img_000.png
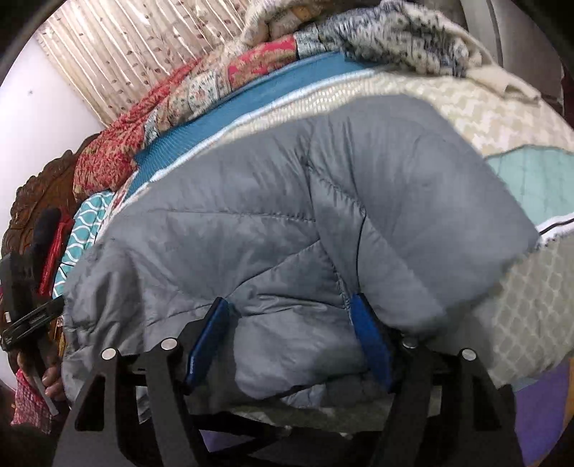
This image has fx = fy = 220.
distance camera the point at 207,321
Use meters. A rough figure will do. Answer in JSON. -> {"value_m": 0.09}
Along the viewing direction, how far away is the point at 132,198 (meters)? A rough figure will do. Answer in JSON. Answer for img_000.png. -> {"value_m": 0.59}
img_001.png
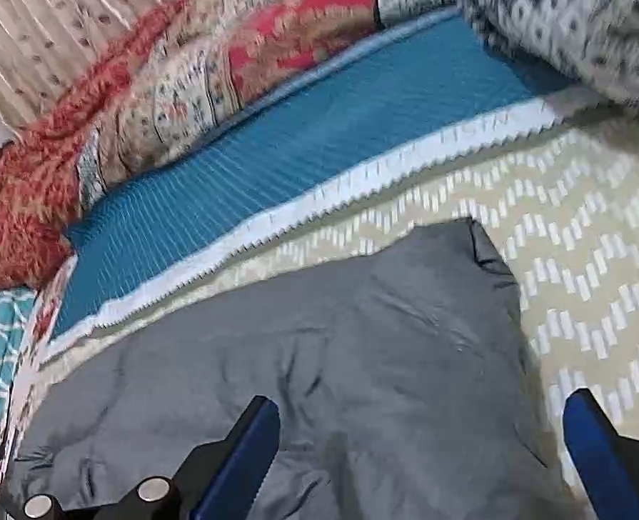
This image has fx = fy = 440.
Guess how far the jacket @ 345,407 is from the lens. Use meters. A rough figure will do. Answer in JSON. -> {"value_m": 0.15}
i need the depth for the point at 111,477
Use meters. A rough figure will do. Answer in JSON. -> {"value_m": 0.21}
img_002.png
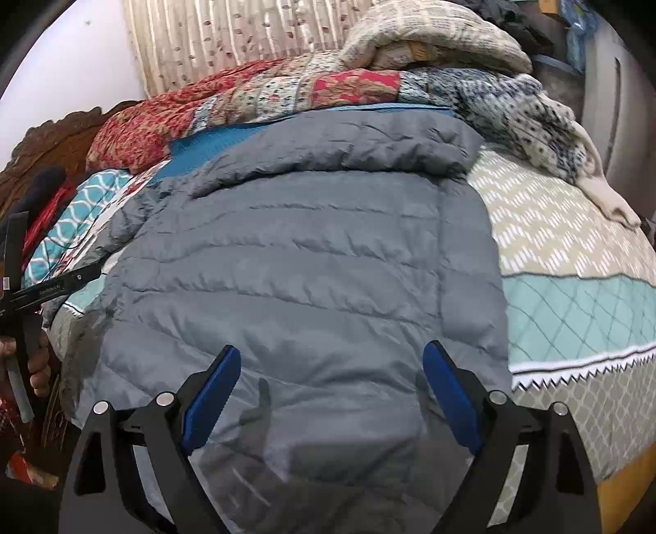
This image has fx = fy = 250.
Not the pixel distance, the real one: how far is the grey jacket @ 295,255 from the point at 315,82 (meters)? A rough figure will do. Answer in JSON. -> {"value_m": 0.65}
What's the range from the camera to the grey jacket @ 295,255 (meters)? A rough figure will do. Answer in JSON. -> {"value_m": 0.20}
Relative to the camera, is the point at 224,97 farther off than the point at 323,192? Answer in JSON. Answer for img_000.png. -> {"value": true}
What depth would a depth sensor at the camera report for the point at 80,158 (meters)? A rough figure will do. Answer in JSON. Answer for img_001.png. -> {"value_m": 0.84}
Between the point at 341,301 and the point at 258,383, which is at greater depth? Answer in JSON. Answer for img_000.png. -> {"value": "point at 341,301"}
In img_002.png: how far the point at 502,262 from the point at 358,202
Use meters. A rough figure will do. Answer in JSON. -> {"value_m": 0.14}
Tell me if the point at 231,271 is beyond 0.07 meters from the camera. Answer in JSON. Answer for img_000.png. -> {"value": true}
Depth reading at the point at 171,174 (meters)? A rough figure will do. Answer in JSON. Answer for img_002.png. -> {"value_m": 0.59}
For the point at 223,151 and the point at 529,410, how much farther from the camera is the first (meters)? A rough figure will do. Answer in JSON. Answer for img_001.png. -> {"value_m": 0.51}
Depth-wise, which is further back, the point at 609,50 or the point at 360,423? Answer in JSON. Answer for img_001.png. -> {"value": "point at 609,50"}
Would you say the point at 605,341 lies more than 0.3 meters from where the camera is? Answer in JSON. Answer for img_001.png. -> {"value": false}
